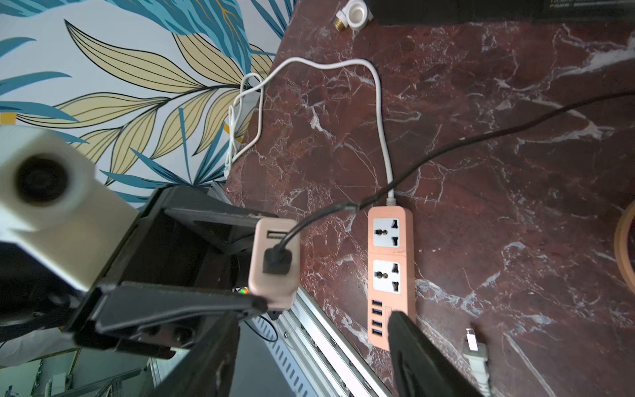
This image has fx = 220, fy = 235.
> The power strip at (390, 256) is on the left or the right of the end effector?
right
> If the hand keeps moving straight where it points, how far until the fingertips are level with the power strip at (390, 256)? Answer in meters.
0.154 meters
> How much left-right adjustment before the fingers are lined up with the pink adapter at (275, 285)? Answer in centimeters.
1.9 centimeters left
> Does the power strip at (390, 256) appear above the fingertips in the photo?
yes
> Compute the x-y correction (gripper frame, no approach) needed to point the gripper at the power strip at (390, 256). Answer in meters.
0.095 meters right, then 0.098 meters down
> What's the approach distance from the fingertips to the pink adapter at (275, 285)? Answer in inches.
0.7 inches
